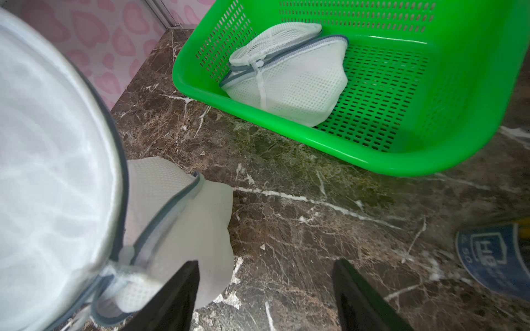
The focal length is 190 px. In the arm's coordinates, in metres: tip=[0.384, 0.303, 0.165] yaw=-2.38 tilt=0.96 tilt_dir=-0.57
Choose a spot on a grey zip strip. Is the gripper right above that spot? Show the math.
Grey zip strip: at (313, 43)
Spot straight below the gripper: (305, 267)
Offset right in the image ≈ 0.047 m
Offset up in the image ≈ 0.265 m
Image right, in the arm's axes = (cos(yaw), sin(yaw)) = (cos(-2.38), sin(-2.38)) = (-0.724, -0.690)
Image up, in the arm's axes = (-sin(yaw), cos(yaw)) = (0.690, -0.724)
Move = offset right * image right + offset up * image up = 0.047 * (-0.724, -0.690) + 0.265 * (0.690, -0.724) = (0.149, -0.224) m
Target = tip + move = (0.384, 0.303) + (0.149, -0.224) = (0.533, 0.079) m
Distance to move = sqrt(0.149^2 + (-0.224)^2) = 0.269 m
Lined up (within 0.02 m)? 0.269 >= 0.02, so no
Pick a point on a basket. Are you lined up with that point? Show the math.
Basket: at (433, 60)
Spot straight below the gripper: (305, 267)
Offset right in the image ≈ 0.199 m
Offset up in the image ≈ 0.237 m
Image right, in the arm's axes = (cos(yaw), sin(yaw)) = (cos(-2.38), sin(-2.38)) = (-0.724, -0.690)
Image up, in the arm's axes = (-sin(yaw), cos(yaw)) = (0.690, -0.724)
Move = offset right * image right + offset up * image up = 0.199 * (-0.724, -0.690) + 0.237 * (0.690, -0.724) = (0.019, -0.309) m
Target = tip + move = (0.384, 0.303) + (0.019, -0.309) = (0.403, -0.006) m
Distance to move = sqrt(0.019^2 + (-0.309)^2) = 0.310 m
Lined up (within 0.02 m)? 0.310 >= 0.02, so no
